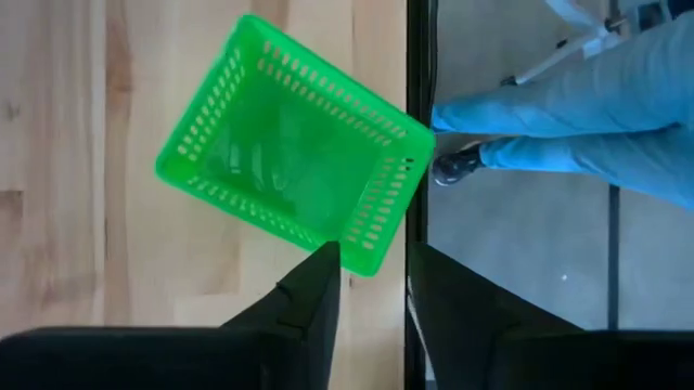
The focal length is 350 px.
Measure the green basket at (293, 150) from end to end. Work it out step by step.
Actual size: about 15.2 cm
Endpoints: (197, 91), (405, 210)
Size in pixels = sqrt((405 - 197)^2 + (210 - 91)^2) = 240 px
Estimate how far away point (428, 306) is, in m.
0.09
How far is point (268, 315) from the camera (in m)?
0.06
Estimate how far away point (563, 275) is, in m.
1.18
